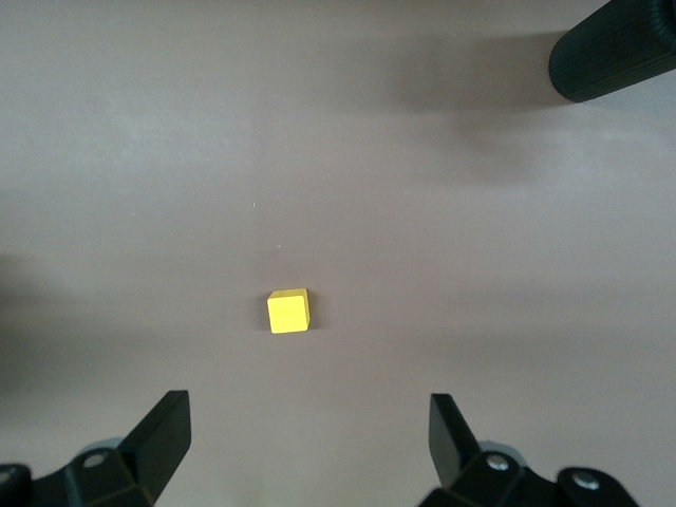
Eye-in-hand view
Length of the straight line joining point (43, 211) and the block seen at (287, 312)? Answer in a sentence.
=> The distance is about 38.3cm.
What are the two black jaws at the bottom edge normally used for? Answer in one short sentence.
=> They are normally used for gripping and picking up objects.
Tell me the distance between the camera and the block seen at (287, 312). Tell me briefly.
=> 54.5cm from the camera.
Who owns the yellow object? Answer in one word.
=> Unknown
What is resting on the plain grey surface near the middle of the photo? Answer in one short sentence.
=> A small yellow block is resting on the grey surface.
